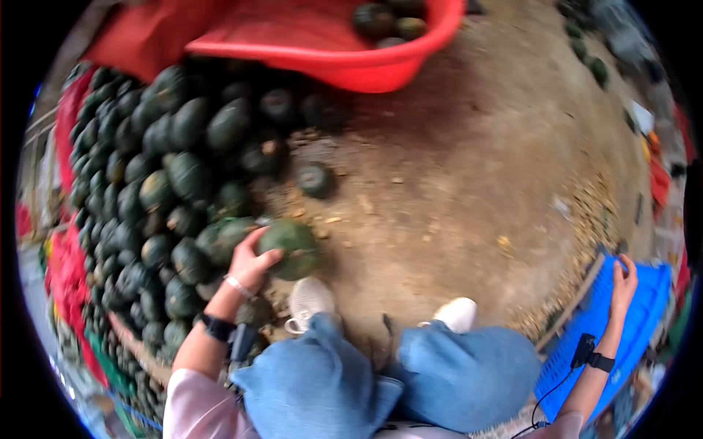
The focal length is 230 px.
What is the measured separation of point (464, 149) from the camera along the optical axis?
468 millimetres

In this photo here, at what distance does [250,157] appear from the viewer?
397 millimetres

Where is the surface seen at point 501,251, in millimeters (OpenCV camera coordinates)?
(363, 95, 493)

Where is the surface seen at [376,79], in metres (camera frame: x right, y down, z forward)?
(0.030, -0.257, 0.373)

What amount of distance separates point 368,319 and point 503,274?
0.38 m

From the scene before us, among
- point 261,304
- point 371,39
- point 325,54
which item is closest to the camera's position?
point 325,54

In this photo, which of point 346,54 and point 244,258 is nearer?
point 346,54

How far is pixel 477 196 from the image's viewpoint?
0.48 metres

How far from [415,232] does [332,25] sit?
49.6 centimetres

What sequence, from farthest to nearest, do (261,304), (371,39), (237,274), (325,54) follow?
(261,304) > (371,39) > (237,274) > (325,54)

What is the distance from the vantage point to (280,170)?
485 mm

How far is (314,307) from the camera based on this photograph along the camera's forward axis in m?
0.47

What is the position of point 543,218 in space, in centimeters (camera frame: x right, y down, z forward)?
(51.7, 0.9, 48.1)

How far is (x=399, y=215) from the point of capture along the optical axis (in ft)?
1.60

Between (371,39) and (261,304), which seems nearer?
(371,39)

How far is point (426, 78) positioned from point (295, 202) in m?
0.42

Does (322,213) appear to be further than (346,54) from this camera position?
Yes

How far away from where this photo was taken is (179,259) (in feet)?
1.17

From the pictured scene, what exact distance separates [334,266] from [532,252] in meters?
0.54

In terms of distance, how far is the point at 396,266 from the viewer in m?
0.50

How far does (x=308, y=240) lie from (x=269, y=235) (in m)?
0.07

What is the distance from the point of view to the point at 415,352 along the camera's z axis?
0.688 ft

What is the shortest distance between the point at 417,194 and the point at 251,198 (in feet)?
1.22
